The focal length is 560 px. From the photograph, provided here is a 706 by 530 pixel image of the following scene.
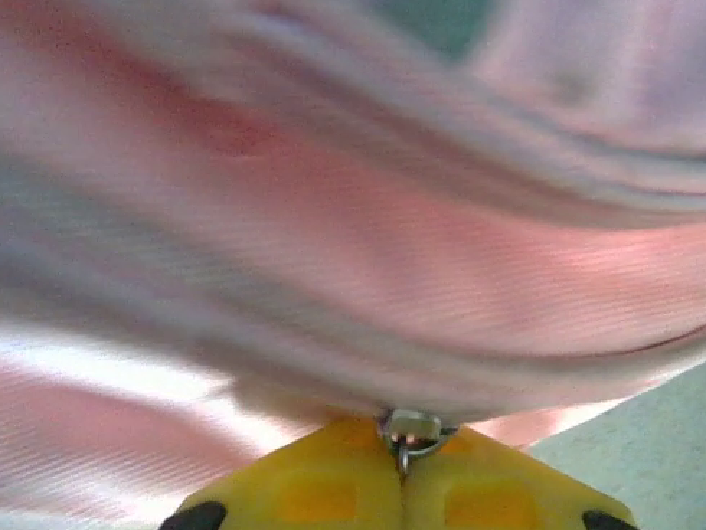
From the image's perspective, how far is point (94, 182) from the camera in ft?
0.212

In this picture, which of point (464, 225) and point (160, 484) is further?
point (160, 484)

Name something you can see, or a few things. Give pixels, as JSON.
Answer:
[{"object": "bag", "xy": [366, 185]}]

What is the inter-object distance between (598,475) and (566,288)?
0.993 feet

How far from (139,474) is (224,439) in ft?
0.045

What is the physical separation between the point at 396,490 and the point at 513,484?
1.5 centimetres

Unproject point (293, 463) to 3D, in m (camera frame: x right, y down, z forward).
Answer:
(-0.008, 0.026, 0.075)

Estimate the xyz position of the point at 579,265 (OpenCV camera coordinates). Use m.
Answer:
(0.032, 0.000, 0.076)

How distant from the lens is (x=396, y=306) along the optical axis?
73 mm

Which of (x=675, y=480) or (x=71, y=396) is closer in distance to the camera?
(x=71, y=396)

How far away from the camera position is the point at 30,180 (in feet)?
0.208

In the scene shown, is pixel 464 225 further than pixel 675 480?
No

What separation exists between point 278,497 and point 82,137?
47mm

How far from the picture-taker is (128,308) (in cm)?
7.2

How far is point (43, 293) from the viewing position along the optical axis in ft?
0.229

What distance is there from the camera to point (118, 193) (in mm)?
66

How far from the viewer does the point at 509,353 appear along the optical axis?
78 mm

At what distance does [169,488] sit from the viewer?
94mm
